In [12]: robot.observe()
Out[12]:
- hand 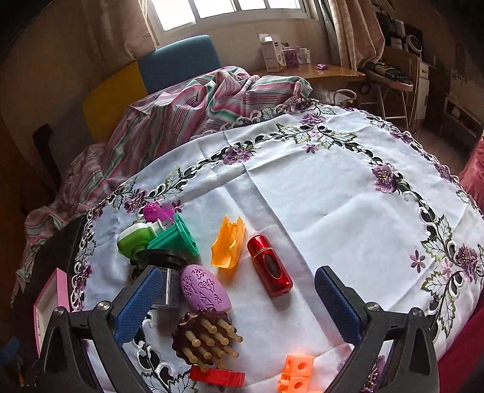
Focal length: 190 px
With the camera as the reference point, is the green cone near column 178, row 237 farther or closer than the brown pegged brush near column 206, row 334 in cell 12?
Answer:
farther
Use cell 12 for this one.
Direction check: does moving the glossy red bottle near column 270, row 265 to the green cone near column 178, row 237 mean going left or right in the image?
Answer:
left
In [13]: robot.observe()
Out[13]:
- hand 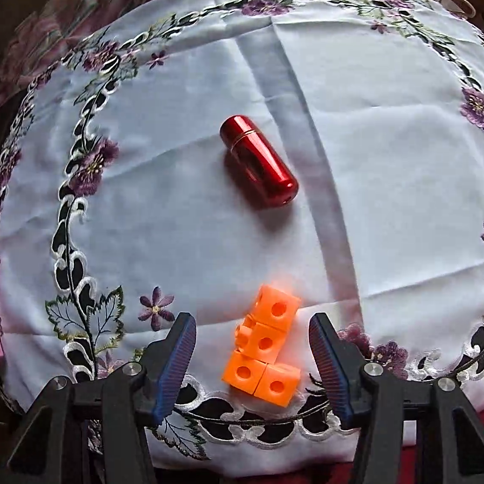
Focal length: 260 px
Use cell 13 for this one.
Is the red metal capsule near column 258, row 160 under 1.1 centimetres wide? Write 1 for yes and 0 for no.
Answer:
0
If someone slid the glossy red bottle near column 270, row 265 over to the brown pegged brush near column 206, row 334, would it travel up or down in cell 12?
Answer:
down
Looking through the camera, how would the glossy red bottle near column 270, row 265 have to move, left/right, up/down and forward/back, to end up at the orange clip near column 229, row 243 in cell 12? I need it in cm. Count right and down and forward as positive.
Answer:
(-4.4, -1.6, 4.1)
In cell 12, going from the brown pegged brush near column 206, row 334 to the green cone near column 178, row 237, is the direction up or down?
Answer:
up
